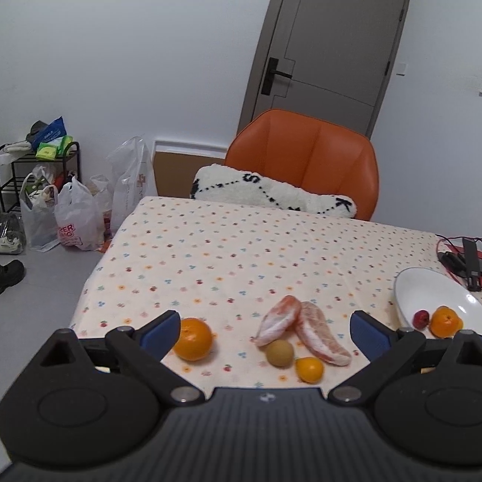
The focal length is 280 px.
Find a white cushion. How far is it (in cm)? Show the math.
Location: (274, 193)
Opposite edges: (193, 180), (353, 201)
Size in pixels = sqrt((353 - 193)^2 + (201 - 180)^2) = 161 px
Actual size: about 47.0 cm
Distance = focal length * actual size / size in pixels = 280 * 47.0 / 161 = 81.7 cm
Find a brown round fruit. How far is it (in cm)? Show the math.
Location: (279, 352)
Opposite edges: (266, 358), (294, 351)
Size in pixels = sqrt((294 - 266)^2 + (358 - 351)^2) = 29 px
Actual size: about 2.7 cm
Distance = focal length * actual size / size in pixels = 280 * 2.7 / 29 = 26.1 cm
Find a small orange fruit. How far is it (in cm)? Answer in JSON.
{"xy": [309, 369], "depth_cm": 23.7}
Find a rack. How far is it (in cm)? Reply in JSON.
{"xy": [78, 162], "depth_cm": 140.9}
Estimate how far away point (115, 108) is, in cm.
132.2
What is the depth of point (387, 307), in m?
0.362
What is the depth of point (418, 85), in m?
1.230
